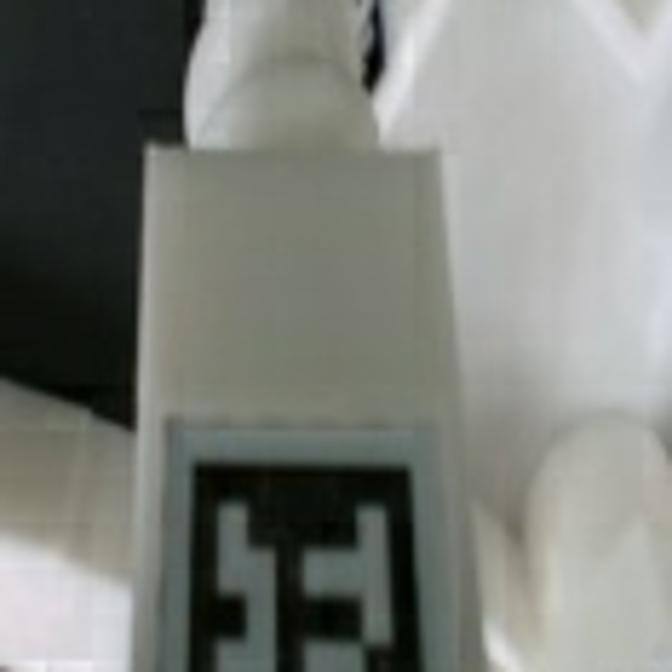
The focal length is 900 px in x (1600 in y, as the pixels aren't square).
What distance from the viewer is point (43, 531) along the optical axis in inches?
7.07

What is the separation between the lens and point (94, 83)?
179mm

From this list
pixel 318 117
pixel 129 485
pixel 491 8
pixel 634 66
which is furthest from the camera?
pixel 129 485

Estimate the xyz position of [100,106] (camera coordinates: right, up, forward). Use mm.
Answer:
(-47, 26, 181)

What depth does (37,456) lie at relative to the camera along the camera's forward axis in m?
0.189

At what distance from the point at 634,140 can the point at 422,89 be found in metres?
0.041

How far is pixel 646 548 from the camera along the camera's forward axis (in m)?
0.176

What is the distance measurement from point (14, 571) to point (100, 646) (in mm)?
20

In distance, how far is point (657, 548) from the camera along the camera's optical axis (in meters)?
0.176

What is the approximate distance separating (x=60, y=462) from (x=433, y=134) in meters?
0.087

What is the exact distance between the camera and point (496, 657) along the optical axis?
187 millimetres

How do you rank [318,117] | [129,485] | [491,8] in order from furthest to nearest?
[129,485] → [491,8] → [318,117]

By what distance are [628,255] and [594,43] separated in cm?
2.8

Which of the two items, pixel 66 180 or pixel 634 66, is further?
pixel 66 180

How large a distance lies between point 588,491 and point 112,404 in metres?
0.103

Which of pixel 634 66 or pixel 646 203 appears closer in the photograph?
pixel 634 66

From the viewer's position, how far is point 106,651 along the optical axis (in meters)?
0.183

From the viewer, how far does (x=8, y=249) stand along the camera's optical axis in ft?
0.622

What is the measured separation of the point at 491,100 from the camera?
0.590 ft

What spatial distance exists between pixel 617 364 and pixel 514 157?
37 millimetres

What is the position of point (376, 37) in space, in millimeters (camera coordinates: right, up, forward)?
(7, 29, 162)

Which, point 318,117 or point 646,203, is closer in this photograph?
point 318,117

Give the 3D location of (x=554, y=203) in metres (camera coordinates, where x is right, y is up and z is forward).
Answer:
(0.043, 0.015, 0.187)
